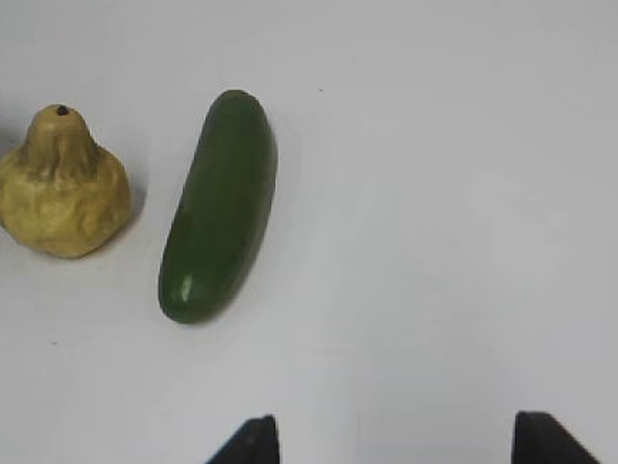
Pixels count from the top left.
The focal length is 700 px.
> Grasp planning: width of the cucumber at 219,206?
Approximately 5.3 cm.
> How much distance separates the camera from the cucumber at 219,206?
41.1 cm, roughly.
